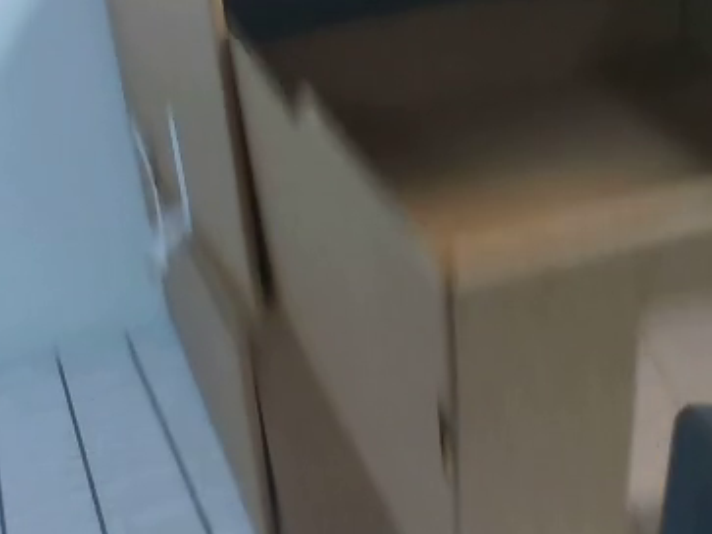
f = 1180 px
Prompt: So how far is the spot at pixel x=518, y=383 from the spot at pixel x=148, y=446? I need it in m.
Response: 0.360 m

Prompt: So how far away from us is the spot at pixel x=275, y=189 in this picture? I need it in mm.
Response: 377 mm

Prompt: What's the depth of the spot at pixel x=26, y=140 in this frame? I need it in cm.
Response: 64.2 cm

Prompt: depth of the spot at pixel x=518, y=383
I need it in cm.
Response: 27.9 cm

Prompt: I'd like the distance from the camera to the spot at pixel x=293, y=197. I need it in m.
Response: 0.358 m

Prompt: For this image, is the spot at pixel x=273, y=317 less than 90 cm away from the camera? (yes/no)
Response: yes

